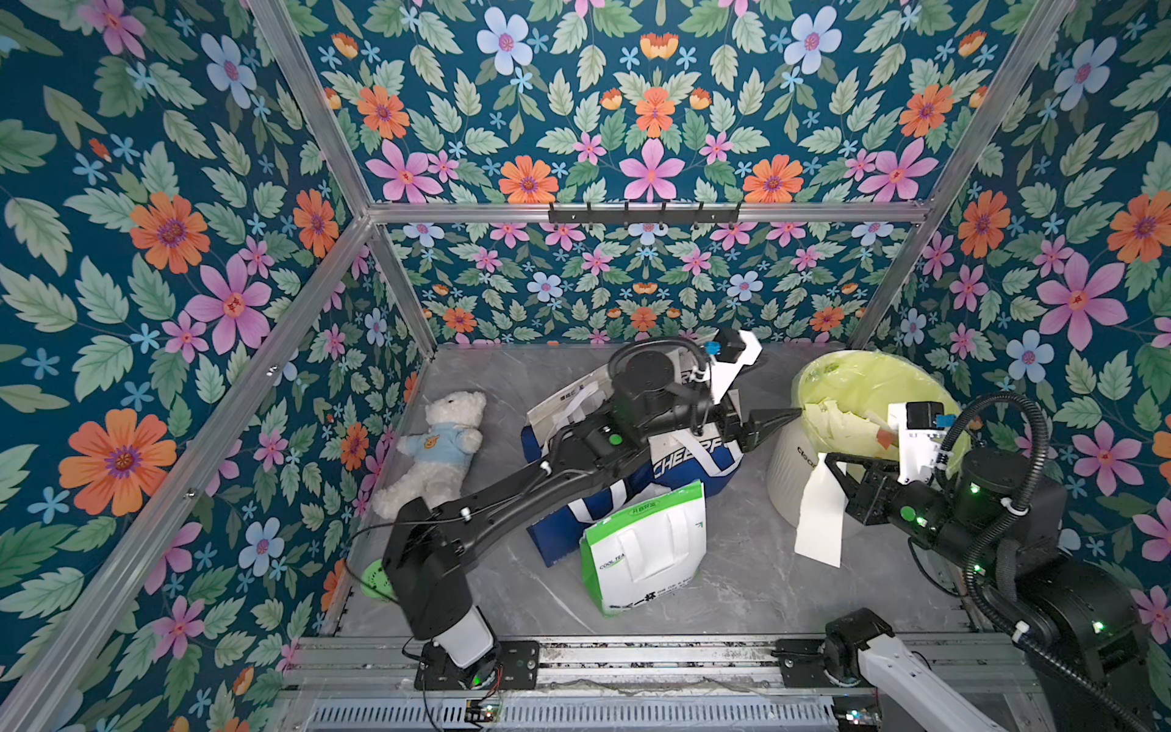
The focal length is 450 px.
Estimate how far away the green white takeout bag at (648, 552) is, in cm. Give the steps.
Actual size ≈ 20.6 cm
Edges: (588, 577), (707, 528)
Size in pixels = √((707 − 588)² + (577 − 528)²) = 129 px
Depth = focal length × actual size / size in pixels = 450 × 20.6 / 129 = 71.9 cm
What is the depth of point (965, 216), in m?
0.883
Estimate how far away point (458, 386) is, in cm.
114.7
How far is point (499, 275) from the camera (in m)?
1.093
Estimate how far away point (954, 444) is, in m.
0.467
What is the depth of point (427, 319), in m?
1.201
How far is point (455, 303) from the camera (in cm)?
115.5
